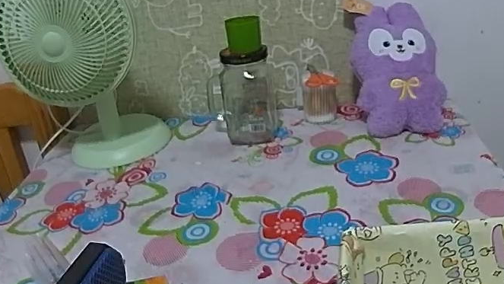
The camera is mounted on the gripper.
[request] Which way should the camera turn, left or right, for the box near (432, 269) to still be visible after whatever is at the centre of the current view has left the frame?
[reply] right
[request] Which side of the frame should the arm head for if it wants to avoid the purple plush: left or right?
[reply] left
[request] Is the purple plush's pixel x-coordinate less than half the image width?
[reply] no
